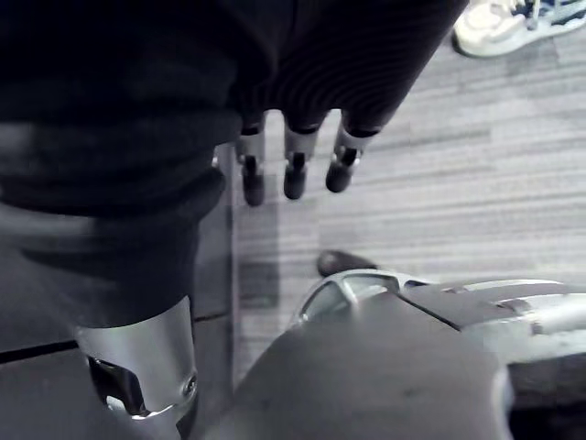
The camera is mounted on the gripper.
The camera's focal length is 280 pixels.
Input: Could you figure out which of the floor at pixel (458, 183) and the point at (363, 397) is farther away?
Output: floor at pixel (458, 183)
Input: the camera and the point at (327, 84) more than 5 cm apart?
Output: Yes
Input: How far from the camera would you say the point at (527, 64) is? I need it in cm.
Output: 50.7
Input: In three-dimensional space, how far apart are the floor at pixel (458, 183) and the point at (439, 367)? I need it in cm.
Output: 50.3
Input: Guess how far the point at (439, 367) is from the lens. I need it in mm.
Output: 110
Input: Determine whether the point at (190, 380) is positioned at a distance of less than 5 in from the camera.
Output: Yes
